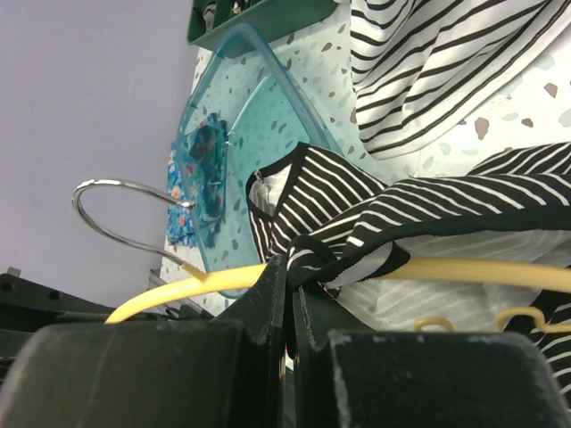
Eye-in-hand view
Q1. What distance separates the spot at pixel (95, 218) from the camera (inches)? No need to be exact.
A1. About 29 in.

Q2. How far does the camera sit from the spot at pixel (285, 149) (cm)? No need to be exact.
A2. About 51 cm.

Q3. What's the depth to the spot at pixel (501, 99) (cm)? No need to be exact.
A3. About 30 cm.

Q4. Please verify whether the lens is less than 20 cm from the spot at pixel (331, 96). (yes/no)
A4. No.

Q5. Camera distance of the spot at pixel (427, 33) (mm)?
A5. About 327 mm.

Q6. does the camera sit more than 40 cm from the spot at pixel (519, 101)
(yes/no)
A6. No.

